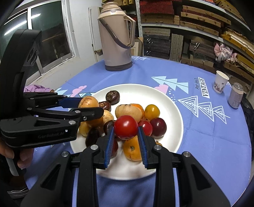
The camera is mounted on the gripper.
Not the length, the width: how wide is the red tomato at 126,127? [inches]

Roughly 1.1 inches.

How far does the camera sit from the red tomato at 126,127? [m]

Approximately 0.108 meters.

